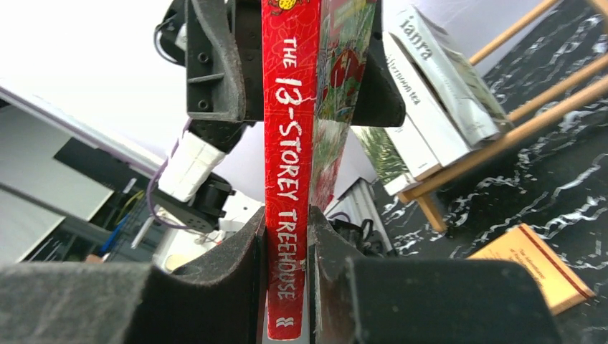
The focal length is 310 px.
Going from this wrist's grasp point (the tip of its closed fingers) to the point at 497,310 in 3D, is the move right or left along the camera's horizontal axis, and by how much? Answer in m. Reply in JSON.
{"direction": "right", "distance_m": 0.027}

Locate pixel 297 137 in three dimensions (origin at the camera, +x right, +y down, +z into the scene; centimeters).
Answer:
(-0.2, -1.2, 9.8)

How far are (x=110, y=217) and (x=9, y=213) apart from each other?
2.457 ft

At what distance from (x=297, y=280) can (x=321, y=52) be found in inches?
3.40

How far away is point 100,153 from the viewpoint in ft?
2.708

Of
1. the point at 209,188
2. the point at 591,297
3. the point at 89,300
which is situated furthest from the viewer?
the point at 209,188

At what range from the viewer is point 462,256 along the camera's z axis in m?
0.488

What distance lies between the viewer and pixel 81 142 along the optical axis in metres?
0.812

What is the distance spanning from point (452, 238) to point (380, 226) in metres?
0.188

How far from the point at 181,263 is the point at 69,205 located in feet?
4.373

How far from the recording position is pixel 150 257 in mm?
2745

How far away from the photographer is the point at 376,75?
0.185 m

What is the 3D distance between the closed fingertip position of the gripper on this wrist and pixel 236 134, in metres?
0.233

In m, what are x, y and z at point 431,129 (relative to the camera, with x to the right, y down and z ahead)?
(0.181, -0.065, 0.440)

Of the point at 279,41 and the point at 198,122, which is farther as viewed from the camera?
the point at 198,122

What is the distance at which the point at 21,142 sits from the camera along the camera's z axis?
3.031 m

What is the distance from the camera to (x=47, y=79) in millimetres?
691

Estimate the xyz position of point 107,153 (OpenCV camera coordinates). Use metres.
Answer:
(-0.482, -0.054, 0.755)

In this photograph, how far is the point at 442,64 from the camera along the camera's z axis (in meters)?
0.425

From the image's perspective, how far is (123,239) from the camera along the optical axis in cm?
271.4

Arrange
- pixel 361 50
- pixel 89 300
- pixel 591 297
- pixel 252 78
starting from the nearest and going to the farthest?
pixel 89 300 → pixel 361 50 → pixel 252 78 → pixel 591 297

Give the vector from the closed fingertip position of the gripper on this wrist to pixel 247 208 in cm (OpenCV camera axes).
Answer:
(-9.2, 4.1, 39.6)

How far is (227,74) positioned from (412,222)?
0.545m

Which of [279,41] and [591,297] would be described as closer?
[279,41]

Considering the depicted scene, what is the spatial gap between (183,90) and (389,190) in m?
0.518

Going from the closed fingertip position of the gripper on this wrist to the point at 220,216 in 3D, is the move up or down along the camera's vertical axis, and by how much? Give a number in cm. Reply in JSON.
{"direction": "down", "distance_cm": 5.2}

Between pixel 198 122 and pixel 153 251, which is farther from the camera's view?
pixel 153 251
